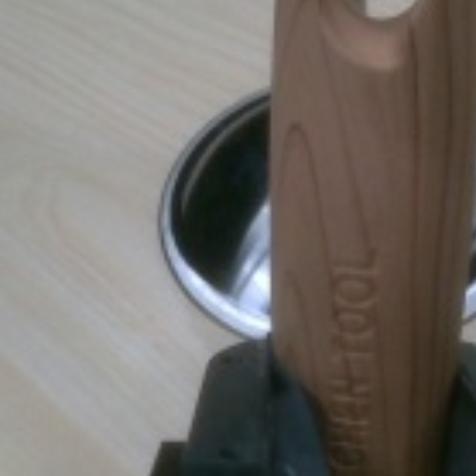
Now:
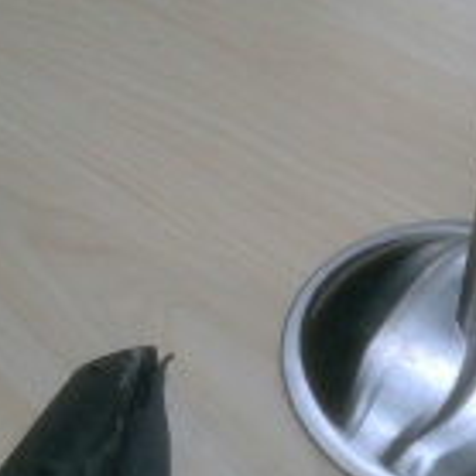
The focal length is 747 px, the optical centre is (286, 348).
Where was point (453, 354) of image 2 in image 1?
hidden
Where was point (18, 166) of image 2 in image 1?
out of view
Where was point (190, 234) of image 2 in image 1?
[77, 109]
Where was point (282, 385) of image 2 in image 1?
[160, 244]
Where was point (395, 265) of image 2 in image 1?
[274, 121]
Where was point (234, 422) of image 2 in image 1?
[114, 283]
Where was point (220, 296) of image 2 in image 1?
[105, 166]
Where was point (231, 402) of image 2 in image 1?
[111, 265]
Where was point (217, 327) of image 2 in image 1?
[101, 195]
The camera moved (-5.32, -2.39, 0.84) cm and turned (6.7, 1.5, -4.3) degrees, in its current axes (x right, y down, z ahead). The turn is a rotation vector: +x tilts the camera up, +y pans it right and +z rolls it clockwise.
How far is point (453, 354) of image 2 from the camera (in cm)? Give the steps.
Match in image 1: hidden, so can't triangulate
Depth ≈ 27.9 cm
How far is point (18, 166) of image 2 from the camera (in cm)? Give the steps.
Match in image 1: out of view, so can't triangulate
Depth ≈ 37.2 cm
